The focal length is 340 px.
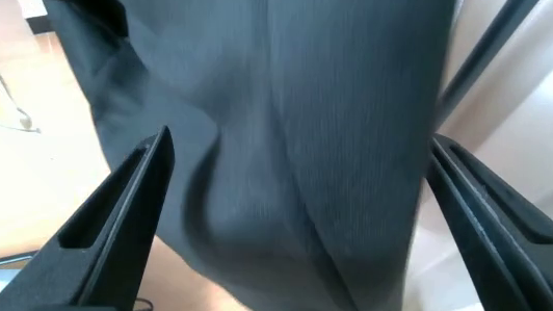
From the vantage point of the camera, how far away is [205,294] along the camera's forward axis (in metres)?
1.061

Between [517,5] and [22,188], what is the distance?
55.21 inches

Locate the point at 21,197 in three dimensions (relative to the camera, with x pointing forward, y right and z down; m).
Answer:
(1.115, -0.876, 0.143)

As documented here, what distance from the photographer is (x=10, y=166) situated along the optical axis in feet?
3.834

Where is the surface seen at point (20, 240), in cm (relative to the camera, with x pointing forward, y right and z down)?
(103.5, -81.8, 27.2)

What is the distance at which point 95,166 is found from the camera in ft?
4.027

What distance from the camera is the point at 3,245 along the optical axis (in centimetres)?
101.6

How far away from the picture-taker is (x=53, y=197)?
1136mm

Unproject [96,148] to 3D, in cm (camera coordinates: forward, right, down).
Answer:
(126.9, -69.7, -2.8)

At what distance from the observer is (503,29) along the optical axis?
0.269 meters

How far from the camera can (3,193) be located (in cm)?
110.8

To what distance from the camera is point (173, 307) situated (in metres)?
1.028

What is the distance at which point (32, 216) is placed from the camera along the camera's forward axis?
42.67 inches
